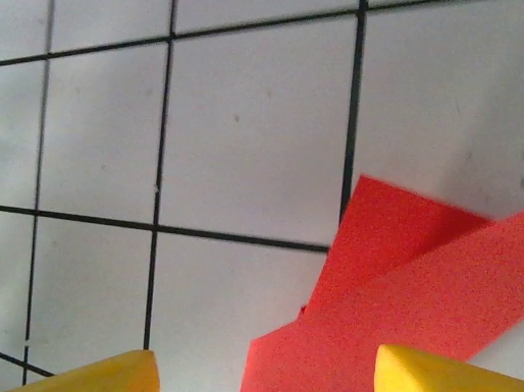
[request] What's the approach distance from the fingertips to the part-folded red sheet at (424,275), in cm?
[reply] 5.2 centimetres.
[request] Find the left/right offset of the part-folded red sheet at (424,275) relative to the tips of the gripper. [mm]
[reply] Right: 58 millimetres.
